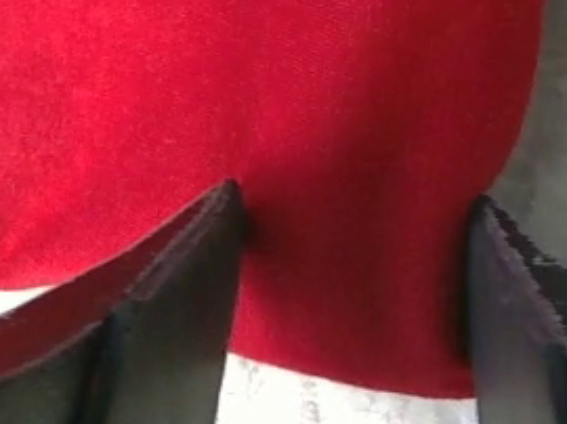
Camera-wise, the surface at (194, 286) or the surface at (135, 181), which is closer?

Closer: the surface at (194, 286)

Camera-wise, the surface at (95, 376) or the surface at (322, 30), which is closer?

Closer: the surface at (95, 376)

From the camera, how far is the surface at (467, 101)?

That's 13.5 cm.

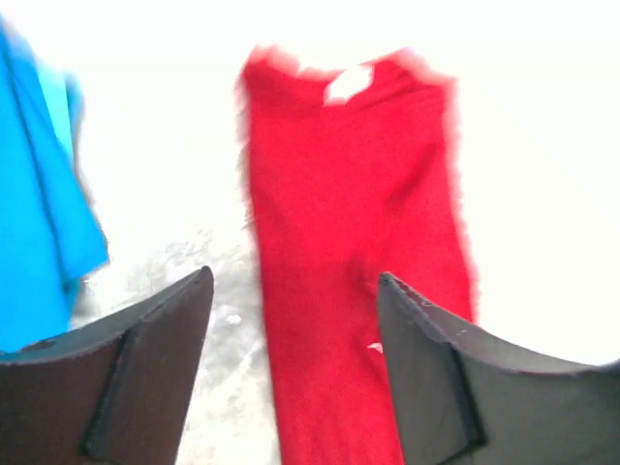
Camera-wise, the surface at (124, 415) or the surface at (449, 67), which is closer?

Closer: the surface at (124, 415)

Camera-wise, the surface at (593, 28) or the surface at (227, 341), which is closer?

Closer: the surface at (227, 341)

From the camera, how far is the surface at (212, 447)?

That's 30.0 cm.

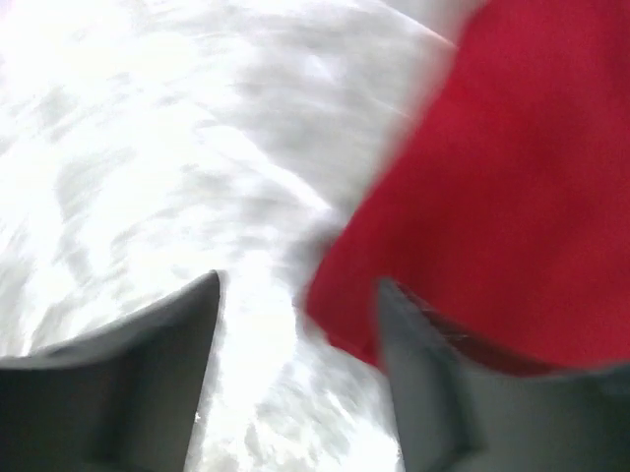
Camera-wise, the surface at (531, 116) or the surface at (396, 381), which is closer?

Closer: the surface at (396, 381)

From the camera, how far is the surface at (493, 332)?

That's 19.5 cm.

